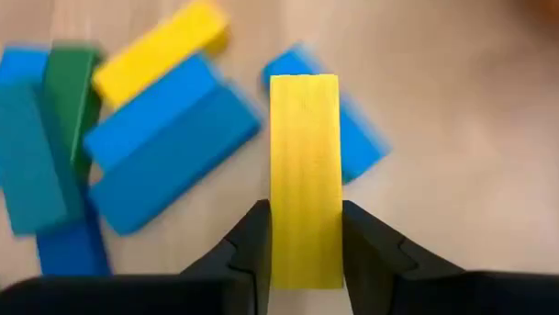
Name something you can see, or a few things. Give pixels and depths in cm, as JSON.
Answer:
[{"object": "yellow bar", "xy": [305, 179], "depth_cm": 9.6}]

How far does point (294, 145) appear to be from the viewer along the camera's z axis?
0.318ft

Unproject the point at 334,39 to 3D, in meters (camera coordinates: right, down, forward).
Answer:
(0.033, -0.071, 0.180)

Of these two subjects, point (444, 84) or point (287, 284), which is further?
point (444, 84)

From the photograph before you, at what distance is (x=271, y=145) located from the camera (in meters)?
0.097

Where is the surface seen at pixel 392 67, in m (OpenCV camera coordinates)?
(0.067, -0.053, 0.176)

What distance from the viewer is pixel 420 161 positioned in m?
0.164

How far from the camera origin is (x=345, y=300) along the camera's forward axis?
0.485ft

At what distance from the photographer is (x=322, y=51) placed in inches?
7.00

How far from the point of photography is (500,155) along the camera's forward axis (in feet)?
0.543

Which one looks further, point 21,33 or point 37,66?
point 21,33

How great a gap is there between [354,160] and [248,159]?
5.6 centimetres

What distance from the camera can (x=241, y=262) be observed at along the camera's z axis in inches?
2.46

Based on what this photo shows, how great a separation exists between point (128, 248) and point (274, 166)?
0.342 feet

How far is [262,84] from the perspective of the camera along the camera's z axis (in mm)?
173

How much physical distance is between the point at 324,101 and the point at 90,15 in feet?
0.557

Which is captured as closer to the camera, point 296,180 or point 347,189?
point 296,180

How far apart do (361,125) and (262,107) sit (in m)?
0.056
